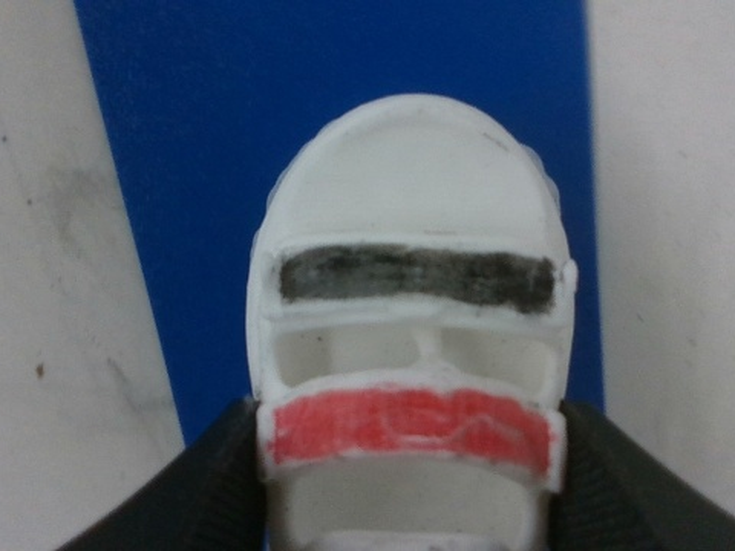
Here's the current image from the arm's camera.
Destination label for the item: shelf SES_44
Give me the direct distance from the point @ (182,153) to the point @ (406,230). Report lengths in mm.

65

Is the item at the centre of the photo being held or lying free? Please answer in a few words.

Being held

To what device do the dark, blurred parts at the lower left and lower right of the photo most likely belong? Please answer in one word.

Gripper

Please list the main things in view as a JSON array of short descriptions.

["white object with a black band and a red band", "blue flat rectangular item", "pale speckled surface", "dark gripper jaws"]

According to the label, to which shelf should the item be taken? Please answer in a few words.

Shelf SES_44

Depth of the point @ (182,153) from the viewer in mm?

147

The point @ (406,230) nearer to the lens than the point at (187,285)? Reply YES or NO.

YES.

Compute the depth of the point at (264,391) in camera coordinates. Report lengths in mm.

108

